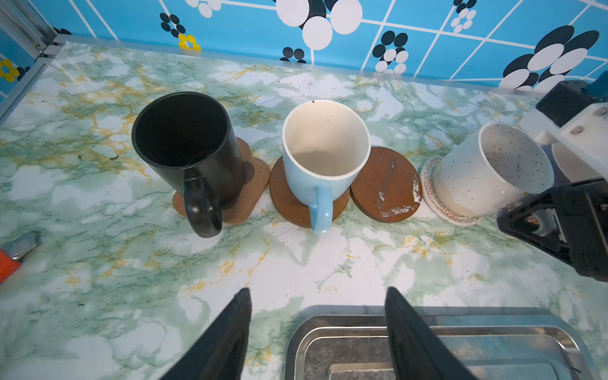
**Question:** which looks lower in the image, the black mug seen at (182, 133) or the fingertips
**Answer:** In the image, the fingertips appear lower than the black mug seen at (182, 133).

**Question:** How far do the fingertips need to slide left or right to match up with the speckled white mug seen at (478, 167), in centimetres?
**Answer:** For the speckled white mug seen at (478, 167): 17.8 centimetres right.

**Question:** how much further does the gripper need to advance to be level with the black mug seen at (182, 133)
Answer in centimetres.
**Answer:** Roughly 16.9 centimetres ahead of the tips.

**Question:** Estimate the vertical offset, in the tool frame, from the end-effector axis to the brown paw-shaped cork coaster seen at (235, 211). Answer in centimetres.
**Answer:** The gripper's vertical error to the brown paw-shaped cork coaster seen at (235, 211), expressed in its own frame, is 6.7 centimetres down.

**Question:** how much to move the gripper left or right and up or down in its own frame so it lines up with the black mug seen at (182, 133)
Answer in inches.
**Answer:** In gripper coordinates, pointing the fingers straight at the black mug seen at (182, 133) calls for a shift of 5.7 inches left and 0.9 inches up.

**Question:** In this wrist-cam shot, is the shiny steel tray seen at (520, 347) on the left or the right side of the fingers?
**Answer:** From what I can see, right.

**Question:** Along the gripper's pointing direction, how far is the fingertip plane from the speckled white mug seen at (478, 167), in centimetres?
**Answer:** Looks like 14.9 centimetres.

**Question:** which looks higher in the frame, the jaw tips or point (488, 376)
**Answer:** In the frame, the jaw tips appear higher than point (488, 376).

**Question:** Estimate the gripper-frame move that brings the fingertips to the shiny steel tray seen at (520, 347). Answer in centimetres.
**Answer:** In the end effector's own frame, reaching the shiny steel tray seen at (520, 347) takes a move of 23.6 centimetres right, 18.9 centimetres down and 7.3 centimetres forward.

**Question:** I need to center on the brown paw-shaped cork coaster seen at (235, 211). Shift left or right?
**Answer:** Looks like left.

